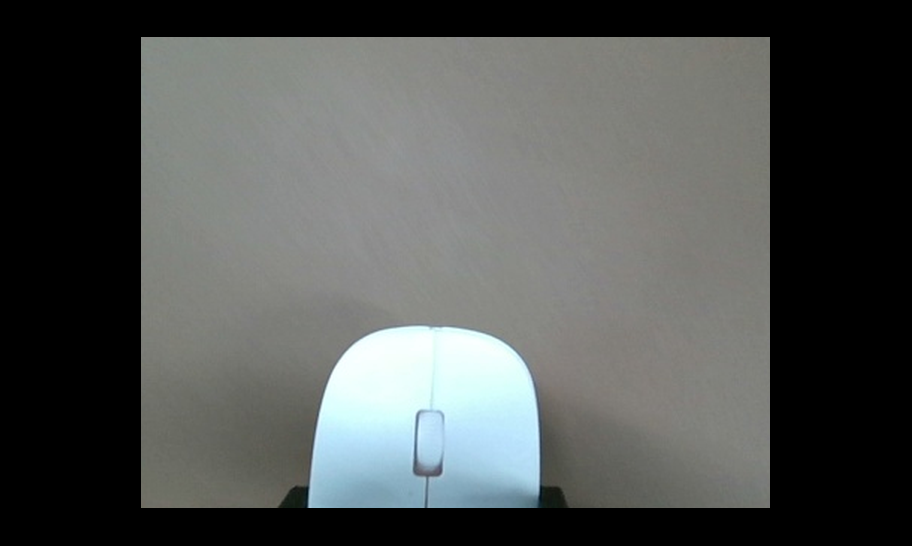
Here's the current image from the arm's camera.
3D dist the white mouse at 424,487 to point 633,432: 8.7 cm
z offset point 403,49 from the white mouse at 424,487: 6.2 cm
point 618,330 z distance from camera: 19.6 cm
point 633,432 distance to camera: 19.4 cm
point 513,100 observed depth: 20.1 cm
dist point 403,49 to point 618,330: 12.1 cm
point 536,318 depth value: 19.6 cm
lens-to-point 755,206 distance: 19.9 cm
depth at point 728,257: 19.8 cm
